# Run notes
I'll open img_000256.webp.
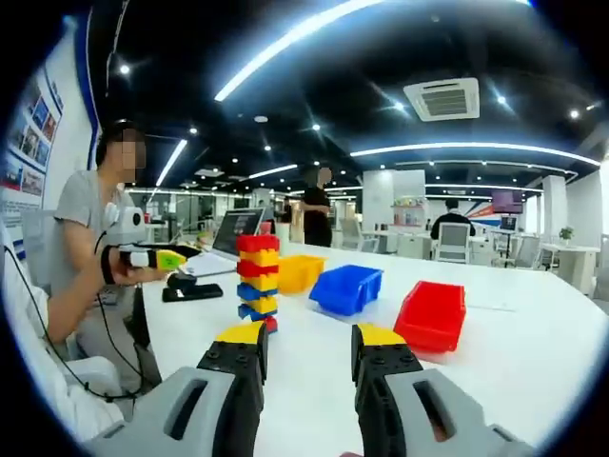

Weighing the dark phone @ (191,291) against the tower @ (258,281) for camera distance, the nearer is the tower.
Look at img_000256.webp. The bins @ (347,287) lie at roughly 0.53 m from the camera.
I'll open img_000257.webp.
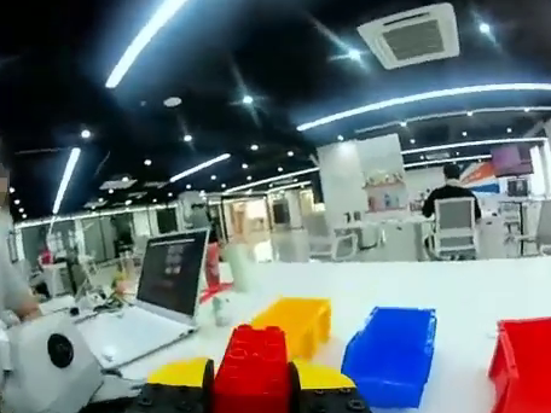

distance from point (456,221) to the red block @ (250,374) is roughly 2.69 m
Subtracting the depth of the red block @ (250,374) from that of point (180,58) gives 2.12 m.
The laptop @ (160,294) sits 0.65 m from the camera.
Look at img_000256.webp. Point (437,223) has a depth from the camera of 2.33 m.
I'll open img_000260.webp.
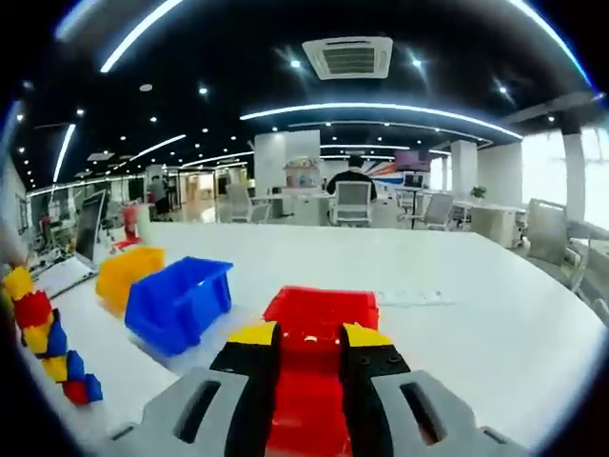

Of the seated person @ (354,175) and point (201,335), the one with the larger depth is the seated person @ (354,175).
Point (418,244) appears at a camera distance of 0.62 m.
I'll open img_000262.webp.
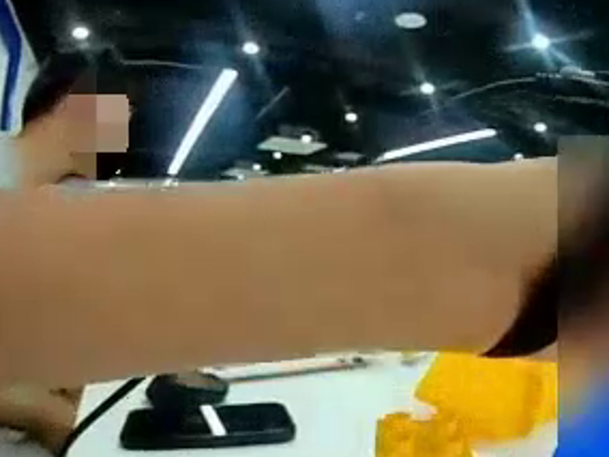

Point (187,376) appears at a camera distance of 0.50 m.
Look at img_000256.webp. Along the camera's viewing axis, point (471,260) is 2.13 m out.
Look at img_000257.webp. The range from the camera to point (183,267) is 0.62 m.
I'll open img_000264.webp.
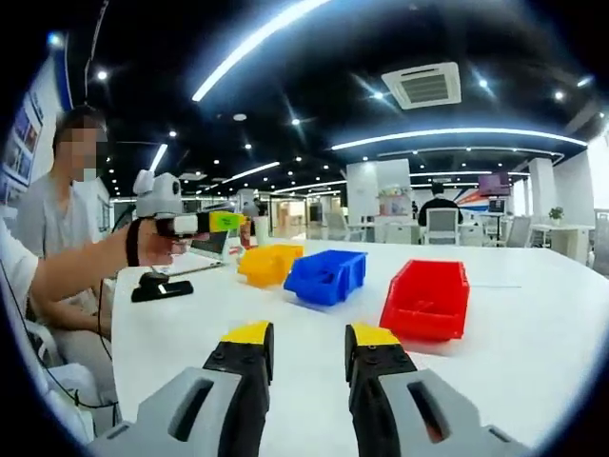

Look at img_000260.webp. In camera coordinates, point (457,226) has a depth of 3.29 m.
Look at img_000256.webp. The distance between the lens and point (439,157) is 3.93 m.
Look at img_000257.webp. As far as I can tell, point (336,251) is 2.73 m from the camera.
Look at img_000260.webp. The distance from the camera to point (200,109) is 2.96 m.
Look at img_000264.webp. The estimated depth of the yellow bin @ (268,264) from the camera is 0.49 m.
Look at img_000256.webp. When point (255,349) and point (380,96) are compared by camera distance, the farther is point (380,96).
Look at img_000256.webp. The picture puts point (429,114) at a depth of 2.03 m.
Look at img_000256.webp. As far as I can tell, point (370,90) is 2.15 m from the camera.
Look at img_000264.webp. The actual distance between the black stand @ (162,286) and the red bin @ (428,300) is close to 0.60 m.
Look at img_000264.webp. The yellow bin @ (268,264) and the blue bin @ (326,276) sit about 0.15 m from each other.
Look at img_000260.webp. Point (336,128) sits 4.65 m from the camera.
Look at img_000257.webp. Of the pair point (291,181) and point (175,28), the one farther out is point (291,181).
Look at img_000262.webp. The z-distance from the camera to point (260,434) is 0.38 m.
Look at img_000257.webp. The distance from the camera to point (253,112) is 3.72 m.
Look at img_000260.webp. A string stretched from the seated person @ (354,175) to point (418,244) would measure 2.01 m.
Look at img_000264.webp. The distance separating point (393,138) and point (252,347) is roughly 4.68 m.
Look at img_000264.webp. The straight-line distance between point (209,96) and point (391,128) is 3.29 m.
